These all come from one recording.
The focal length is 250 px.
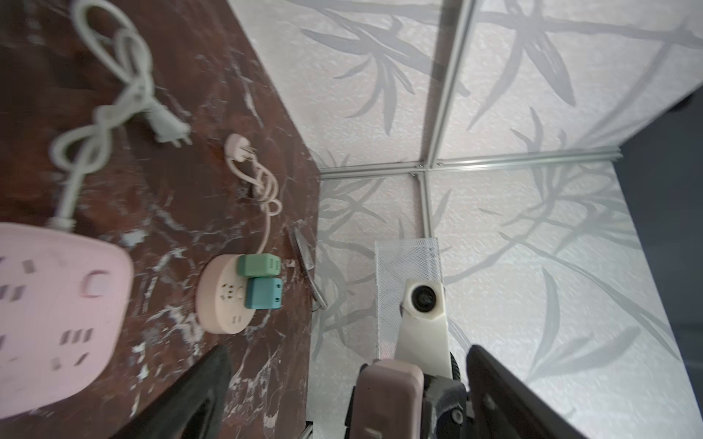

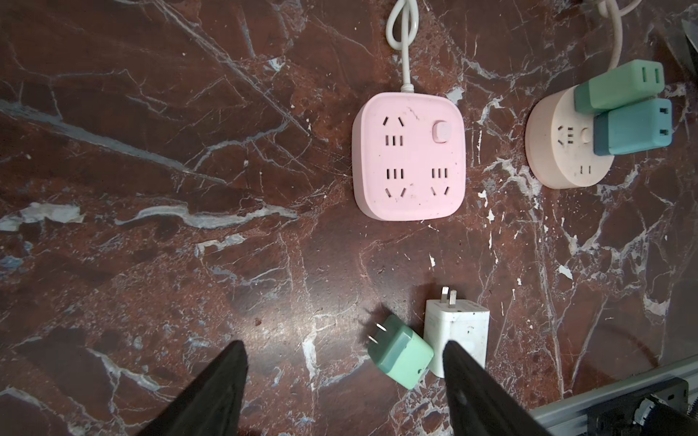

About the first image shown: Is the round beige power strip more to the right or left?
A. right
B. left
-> B.
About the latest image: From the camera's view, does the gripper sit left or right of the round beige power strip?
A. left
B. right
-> A.
